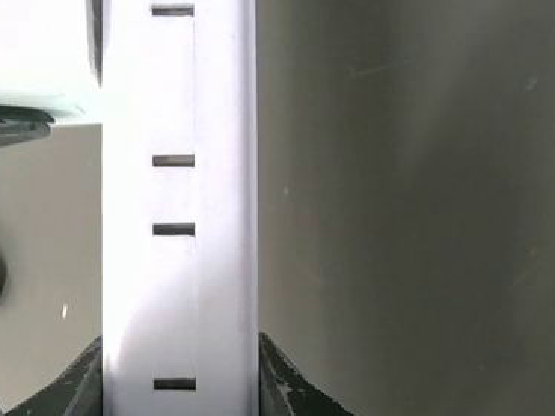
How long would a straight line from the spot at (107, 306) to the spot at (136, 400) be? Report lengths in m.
Roughly 0.018m.

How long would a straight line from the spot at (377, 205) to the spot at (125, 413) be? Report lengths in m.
Roughly 0.103m.

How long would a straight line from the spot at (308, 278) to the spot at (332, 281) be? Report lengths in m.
Roughly 0.010m.

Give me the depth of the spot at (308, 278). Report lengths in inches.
Roughly 7.8in.

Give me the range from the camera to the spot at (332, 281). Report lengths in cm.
Roughly 19.1cm.

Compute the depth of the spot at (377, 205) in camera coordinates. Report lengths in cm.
Roughly 18.1cm.

